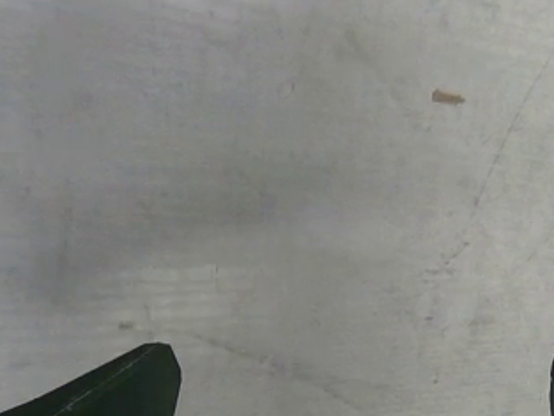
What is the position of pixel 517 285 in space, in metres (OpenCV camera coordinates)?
(0.090, 0.029, 0.252)

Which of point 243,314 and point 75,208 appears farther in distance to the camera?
point 243,314

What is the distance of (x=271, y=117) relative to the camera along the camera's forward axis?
21.3 cm

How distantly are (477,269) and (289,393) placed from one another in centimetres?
8.0

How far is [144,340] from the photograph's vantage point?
21.8cm

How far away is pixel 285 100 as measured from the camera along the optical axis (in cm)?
21.3

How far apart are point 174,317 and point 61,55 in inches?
3.15

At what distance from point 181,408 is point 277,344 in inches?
1.45

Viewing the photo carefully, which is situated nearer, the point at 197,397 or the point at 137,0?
the point at 137,0

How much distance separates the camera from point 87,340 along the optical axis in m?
0.213

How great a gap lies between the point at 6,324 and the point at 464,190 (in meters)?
0.149

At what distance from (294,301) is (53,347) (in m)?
0.073

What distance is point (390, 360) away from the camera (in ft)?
0.801

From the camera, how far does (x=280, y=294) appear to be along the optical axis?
22.7 cm

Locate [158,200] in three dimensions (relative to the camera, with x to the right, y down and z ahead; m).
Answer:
(-0.034, -0.001, 0.210)

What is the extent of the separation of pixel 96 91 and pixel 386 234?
99 mm

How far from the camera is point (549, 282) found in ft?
0.839

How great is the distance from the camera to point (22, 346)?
209mm

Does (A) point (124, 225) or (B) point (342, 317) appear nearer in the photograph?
(A) point (124, 225)

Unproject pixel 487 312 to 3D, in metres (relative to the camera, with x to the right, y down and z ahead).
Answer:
(0.079, 0.039, 0.251)

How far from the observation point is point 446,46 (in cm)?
22.3
